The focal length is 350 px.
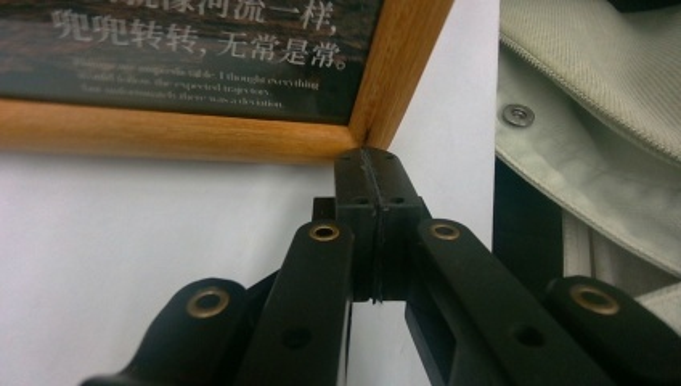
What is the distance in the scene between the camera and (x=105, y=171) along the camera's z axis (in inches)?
4.07

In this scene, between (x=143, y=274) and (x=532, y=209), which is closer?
(x=143, y=274)

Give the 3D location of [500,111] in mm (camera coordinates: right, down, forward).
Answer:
(97, -50, 212)

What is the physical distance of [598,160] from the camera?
18.9cm

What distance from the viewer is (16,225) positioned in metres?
0.094

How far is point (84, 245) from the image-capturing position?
0.315ft

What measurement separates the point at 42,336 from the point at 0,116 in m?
0.055

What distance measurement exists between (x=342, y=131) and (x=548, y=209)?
0.142 metres

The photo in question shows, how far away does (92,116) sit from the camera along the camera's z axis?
86 millimetres

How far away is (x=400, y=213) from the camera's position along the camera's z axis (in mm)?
79

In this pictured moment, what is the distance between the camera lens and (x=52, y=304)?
0.299 feet

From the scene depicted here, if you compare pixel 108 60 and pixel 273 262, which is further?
pixel 273 262

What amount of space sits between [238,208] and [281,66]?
4.6 cm

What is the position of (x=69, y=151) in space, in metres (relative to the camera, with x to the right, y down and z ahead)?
(-0.074, -0.011, 0.094)

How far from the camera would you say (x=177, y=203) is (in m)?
0.105

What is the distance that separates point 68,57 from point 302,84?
0.178 ft

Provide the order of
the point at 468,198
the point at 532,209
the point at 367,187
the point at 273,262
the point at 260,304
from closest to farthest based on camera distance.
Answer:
the point at 260,304 → the point at 367,187 → the point at 273,262 → the point at 468,198 → the point at 532,209
